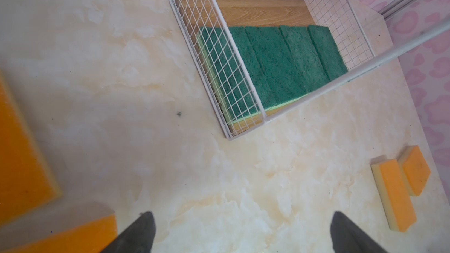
Query: The orange-topped sponge at pixel x=400, y=212 to the left of the fingertips? Yes or no?
Result: No.
Query: which way does the orange-topped sponge at pixel x=400, y=212 move in the image to get to the green sponge at pixel x=323, y=41, up or down?
Result: Up.
Query: which direction does the green sponge at pixel x=323, y=41 need to be dragged to reach the orange-topped sponge at pixel x=400, y=212, right or left?
Result: Right.
